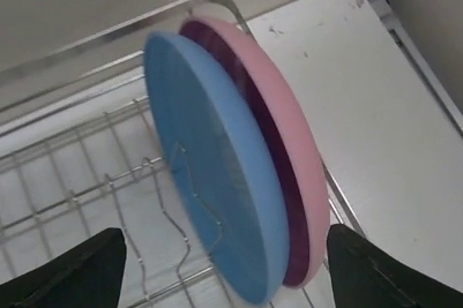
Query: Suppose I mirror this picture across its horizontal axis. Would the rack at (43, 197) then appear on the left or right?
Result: left
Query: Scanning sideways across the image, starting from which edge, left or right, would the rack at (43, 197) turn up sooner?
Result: left
